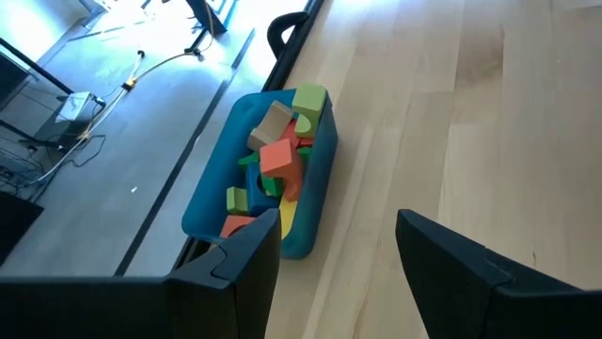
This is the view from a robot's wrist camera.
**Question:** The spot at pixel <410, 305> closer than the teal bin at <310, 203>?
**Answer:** Yes

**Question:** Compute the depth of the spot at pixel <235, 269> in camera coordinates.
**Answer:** ~6.3 centimeters

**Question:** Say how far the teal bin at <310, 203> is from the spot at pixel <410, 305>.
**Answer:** ~12.5 centimeters

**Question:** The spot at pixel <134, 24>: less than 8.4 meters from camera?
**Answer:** Yes

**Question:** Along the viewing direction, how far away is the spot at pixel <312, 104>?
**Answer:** ~30.9 centimeters

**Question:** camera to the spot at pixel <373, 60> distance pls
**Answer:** ~43.0 centimeters

